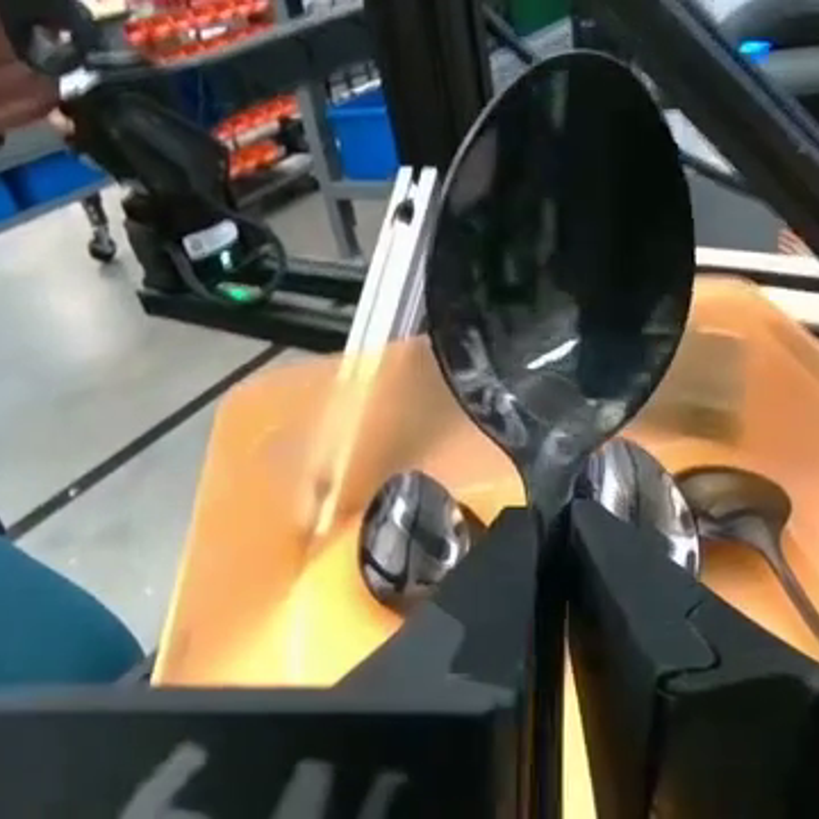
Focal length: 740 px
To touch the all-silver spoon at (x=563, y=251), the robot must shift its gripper 4mm right, 39mm up and 19mm forward.
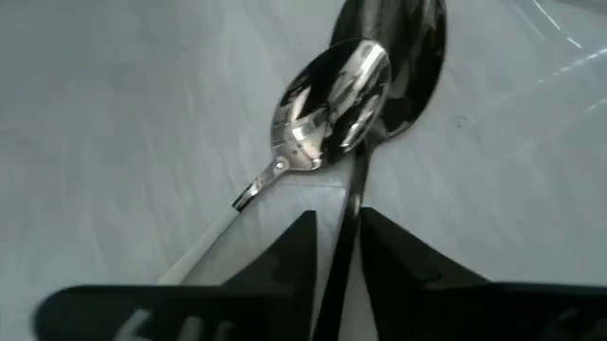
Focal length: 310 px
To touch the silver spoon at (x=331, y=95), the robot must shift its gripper 3mm left, 44mm up and 6mm forward.
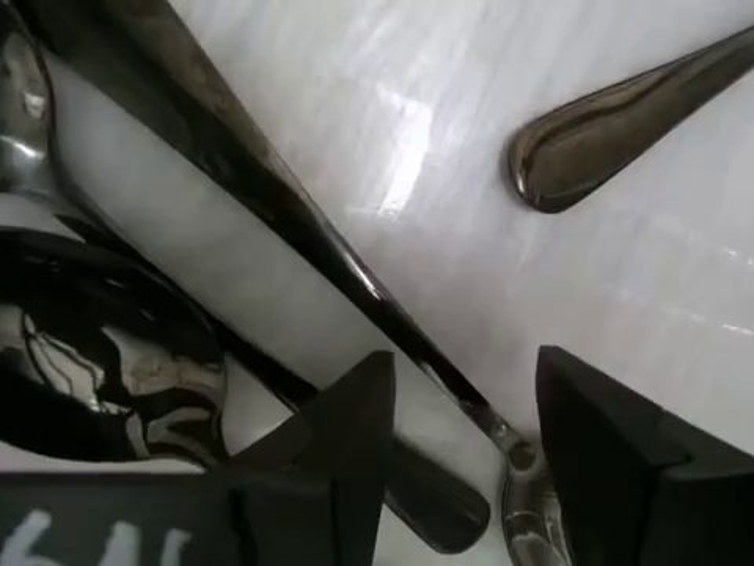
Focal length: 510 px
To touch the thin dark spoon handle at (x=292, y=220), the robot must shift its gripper 29mm left, 37mm up and 17mm back.
